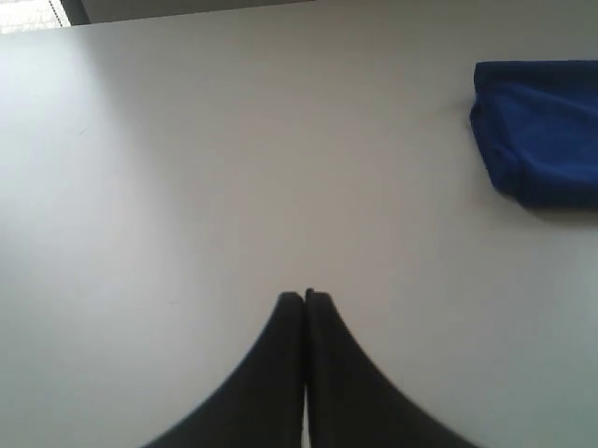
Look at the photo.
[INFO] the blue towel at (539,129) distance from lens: 36 centimeters
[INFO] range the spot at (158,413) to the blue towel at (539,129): 33 centimeters
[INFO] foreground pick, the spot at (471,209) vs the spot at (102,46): The spot at (471,209)
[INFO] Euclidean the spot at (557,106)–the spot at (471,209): 14 centimeters
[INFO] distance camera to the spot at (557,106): 38 centimeters
